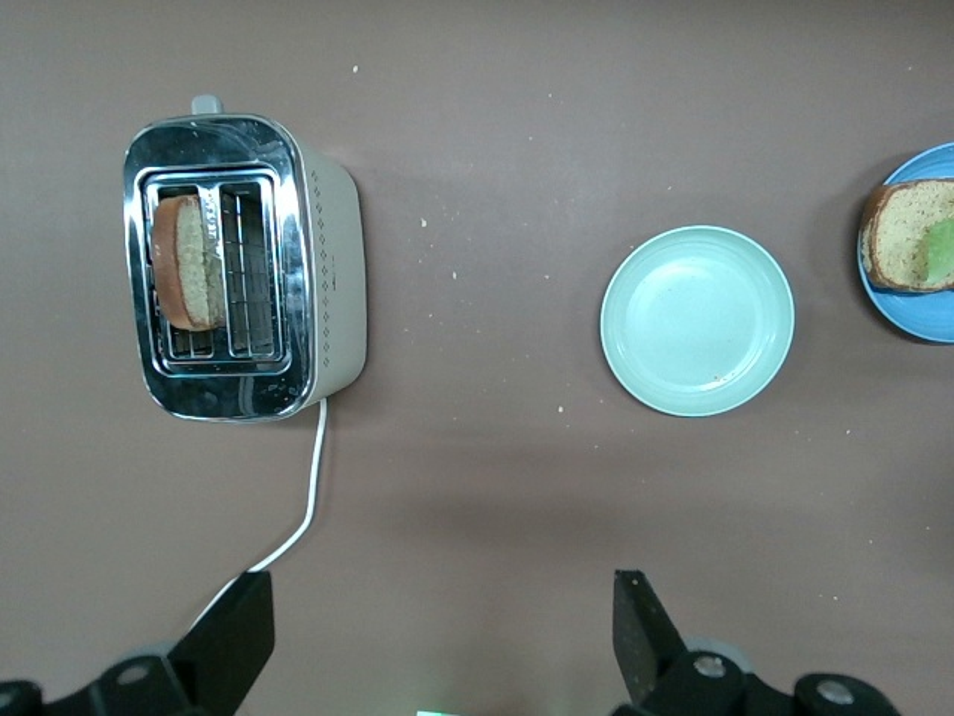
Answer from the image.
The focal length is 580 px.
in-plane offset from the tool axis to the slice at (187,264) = Left 0.211 metres, up 0.113 metres
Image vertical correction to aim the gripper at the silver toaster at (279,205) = Up
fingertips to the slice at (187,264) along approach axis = 0.276 metres
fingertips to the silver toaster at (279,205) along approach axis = 0.303 metres
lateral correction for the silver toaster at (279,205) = Left
